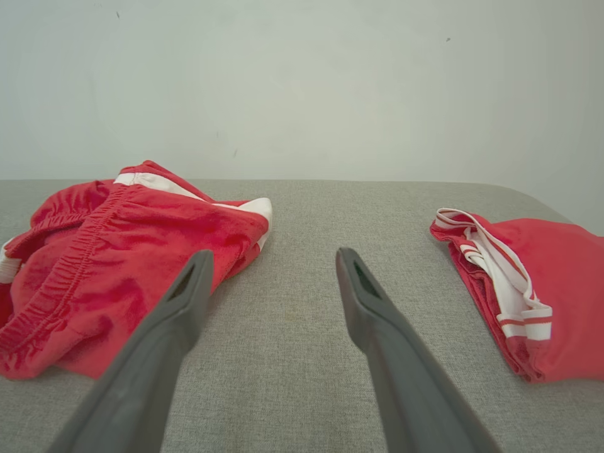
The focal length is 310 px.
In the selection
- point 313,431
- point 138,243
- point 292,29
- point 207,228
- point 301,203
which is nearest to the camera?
point 313,431

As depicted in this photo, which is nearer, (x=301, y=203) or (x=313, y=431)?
(x=313, y=431)

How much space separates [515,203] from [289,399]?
423 mm

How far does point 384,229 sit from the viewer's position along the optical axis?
33.1 centimetres

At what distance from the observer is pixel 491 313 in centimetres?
22.5

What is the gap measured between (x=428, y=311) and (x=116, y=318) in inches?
8.46

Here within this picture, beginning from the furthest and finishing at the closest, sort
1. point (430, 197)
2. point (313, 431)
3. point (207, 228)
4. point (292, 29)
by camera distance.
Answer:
point (292, 29) → point (430, 197) → point (207, 228) → point (313, 431)

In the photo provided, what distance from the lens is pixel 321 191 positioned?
1.414ft

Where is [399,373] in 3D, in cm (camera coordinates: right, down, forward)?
(2.2, 3.2, 6.6)

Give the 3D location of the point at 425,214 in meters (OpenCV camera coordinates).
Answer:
(0.145, -0.014, 0.372)

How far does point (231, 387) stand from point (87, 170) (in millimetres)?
668

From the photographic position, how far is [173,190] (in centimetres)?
24.3

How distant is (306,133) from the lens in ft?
1.999

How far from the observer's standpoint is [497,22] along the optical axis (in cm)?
52.4

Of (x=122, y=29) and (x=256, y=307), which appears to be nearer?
(x=256, y=307)

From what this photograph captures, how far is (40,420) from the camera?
16.1cm

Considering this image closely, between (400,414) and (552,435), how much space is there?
178 mm

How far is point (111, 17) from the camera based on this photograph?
0.529 m

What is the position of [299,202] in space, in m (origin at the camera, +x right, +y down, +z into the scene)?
(-0.003, -0.030, 0.387)

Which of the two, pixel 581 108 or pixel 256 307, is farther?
pixel 581 108

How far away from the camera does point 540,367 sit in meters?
0.172

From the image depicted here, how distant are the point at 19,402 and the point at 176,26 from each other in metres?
0.581

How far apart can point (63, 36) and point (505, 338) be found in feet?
2.557
